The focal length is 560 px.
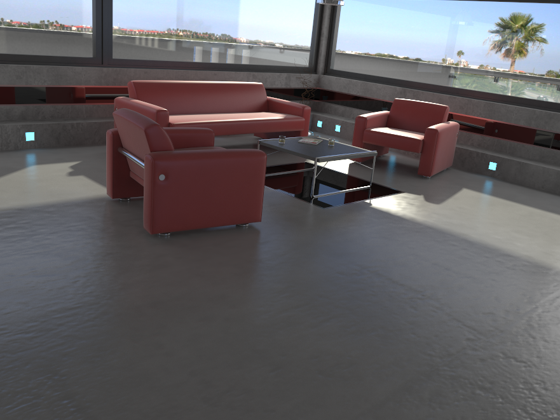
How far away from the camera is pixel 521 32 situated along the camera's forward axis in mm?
7910

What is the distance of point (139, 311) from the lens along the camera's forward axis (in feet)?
10.9

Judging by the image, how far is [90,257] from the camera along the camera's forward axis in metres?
4.00

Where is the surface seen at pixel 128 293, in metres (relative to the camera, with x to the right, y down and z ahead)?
(-0.95, 0.53, 3.52)

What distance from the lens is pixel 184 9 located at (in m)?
8.35

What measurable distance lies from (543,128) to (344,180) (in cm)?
300

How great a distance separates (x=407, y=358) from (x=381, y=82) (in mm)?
7263

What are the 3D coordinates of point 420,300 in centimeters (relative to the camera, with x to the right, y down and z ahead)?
(96, 61, 384)

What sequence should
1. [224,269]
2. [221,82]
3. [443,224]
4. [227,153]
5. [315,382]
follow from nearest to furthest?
[315,382]
[224,269]
[227,153]
[443,224]
[221,82]

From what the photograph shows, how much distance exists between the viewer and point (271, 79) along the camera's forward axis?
9.71 meters

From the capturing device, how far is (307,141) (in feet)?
22.1

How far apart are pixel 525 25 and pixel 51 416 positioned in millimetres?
7808

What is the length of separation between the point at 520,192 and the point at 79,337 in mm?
5956

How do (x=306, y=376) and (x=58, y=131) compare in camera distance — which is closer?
(x=306, y=376)

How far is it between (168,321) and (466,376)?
1.67 m

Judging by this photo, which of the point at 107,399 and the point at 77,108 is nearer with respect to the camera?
the point at 107,399

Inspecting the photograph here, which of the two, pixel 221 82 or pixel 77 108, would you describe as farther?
pixel 221 82

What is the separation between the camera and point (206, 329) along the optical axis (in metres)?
3.19

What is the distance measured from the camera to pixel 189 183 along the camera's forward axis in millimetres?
4442

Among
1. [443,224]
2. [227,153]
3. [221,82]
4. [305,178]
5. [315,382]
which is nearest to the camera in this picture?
[315,382]

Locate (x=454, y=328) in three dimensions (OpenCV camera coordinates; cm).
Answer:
(108, 74, 349)

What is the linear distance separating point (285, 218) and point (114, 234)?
1587mm

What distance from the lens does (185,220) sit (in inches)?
178
